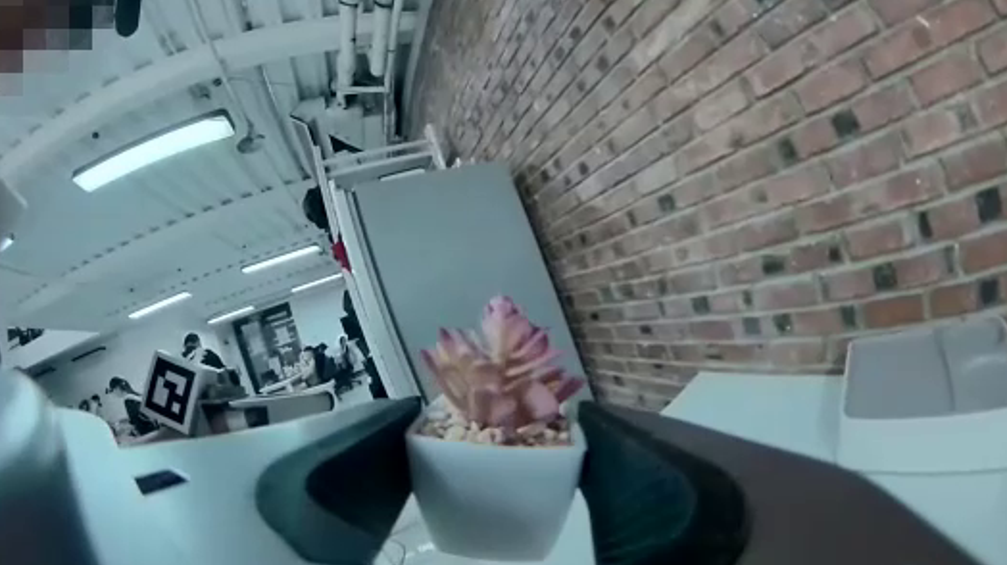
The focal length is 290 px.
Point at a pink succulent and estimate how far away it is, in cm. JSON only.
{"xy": [504, 379], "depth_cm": 8.3}
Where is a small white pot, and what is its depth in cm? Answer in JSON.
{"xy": [491, 502], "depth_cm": 7.4}
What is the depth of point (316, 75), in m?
1.685
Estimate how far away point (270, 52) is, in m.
1.179
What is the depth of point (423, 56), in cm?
146.4
